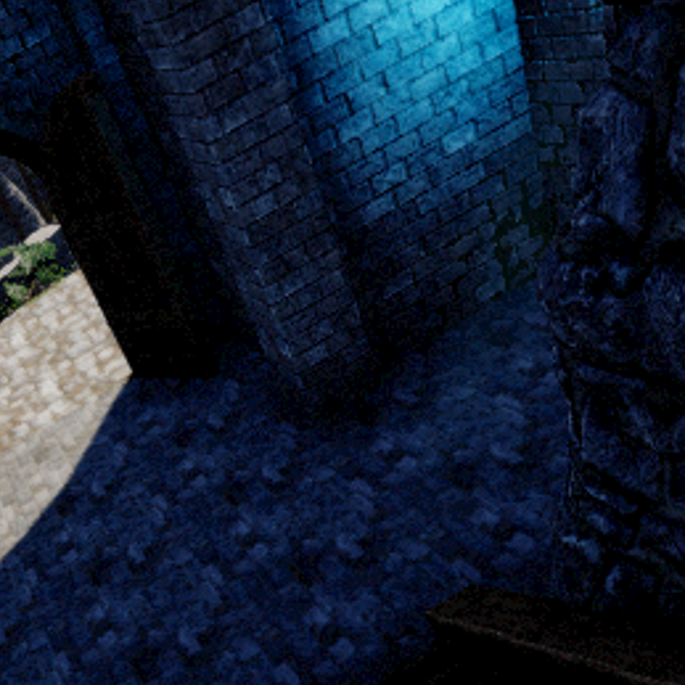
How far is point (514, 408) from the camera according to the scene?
25.8 feet

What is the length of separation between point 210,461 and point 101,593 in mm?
1945

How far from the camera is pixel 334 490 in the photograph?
24.8 feet

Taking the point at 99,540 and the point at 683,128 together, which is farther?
the point at 99,540

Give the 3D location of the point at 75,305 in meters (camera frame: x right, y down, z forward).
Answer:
(-4.62, -0.65, 14.56)

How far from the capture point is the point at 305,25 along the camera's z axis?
7896 millimetres

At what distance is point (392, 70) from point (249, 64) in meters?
1.51

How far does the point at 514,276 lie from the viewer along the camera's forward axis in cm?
970

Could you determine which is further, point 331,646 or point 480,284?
point 480,284

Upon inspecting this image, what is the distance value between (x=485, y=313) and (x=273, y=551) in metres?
3.72

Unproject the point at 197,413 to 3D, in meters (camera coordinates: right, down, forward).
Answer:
(-1.66, 0.81, 9.61)

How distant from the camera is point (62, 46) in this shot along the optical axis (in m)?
9.73

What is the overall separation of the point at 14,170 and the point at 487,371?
36.0 meters

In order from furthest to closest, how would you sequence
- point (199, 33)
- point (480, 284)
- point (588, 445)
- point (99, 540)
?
point (480, 284) → point (99, 540) → point (199, 33) → point (588, 445)

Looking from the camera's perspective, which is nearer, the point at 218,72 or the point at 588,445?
the point at 588,445

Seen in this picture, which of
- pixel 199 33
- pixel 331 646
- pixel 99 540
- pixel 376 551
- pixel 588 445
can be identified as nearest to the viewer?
pixel 588 445

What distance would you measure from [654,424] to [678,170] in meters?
0.91

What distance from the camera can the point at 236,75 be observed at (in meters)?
7.40

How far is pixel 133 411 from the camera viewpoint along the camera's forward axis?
10.2m

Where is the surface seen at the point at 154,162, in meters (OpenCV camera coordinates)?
(-2.18, -1.98, 10.08)

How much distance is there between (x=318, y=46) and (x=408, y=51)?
87cm

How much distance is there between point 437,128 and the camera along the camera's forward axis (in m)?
8.78

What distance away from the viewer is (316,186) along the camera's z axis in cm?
798
